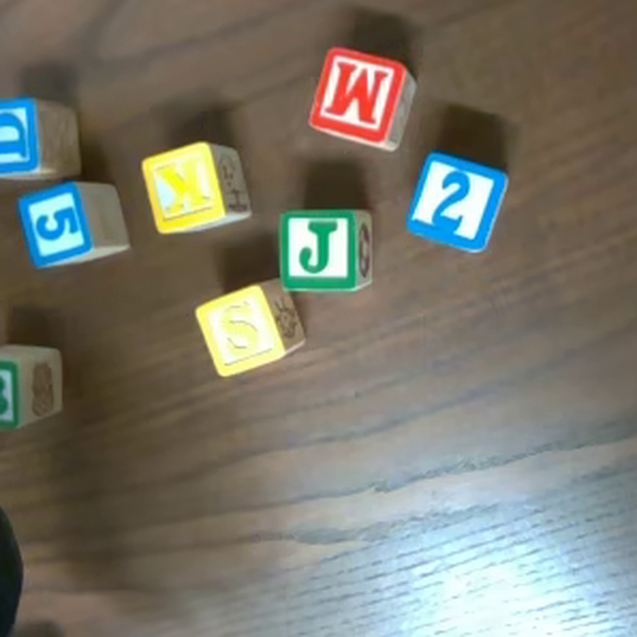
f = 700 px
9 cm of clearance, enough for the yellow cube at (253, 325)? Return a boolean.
true
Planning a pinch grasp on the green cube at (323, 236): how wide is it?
For the green cube at (323, 236), the width is 3.4 cm.
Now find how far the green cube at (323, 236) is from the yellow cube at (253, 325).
The Euclidean distance from the yellow cube at (253, 325) to the green cube at (323, 236) measures 4.5 cm.
